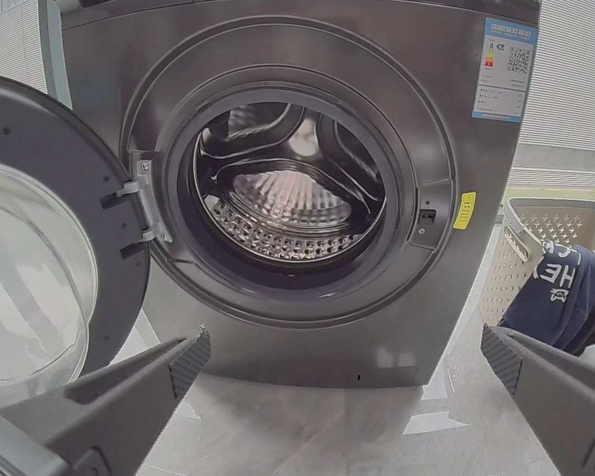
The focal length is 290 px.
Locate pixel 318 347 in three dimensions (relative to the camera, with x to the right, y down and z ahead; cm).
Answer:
(3.5, 20.4, 53.6)

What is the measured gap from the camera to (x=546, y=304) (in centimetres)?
43.8

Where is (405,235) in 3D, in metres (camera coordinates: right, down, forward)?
(0.143, -0.001, 0.374)

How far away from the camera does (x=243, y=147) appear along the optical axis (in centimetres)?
63.4

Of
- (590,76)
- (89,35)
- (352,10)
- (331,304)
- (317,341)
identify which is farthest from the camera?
(590,76)

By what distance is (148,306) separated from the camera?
0.55 m

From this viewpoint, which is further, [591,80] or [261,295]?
[591,80]

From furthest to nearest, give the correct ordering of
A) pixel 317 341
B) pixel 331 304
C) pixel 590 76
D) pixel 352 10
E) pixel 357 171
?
pixel 590 76 > pixel 357 171 > pixel 317 341 > pixel 331 304 > pixel 352 10

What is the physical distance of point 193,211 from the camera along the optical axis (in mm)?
449

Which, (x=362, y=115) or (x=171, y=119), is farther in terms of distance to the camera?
(x=171, y=119)

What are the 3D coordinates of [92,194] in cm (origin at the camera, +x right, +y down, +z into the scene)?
(-25.1, -4.3, 32.1)

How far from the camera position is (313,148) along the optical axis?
0.61 metres

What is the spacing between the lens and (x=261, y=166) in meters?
0.66

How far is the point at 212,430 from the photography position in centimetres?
57.6

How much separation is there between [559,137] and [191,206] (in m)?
1.46

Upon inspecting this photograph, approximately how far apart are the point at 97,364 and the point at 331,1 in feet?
1.88

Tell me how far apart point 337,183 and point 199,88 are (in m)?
0.41

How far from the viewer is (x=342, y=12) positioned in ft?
0.74

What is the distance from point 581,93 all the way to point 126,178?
1606mm

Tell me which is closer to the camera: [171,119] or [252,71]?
[252,71]

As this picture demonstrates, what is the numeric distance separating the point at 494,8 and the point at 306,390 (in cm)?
75.3

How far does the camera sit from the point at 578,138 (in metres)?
0.91

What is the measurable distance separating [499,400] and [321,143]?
2.366 ft
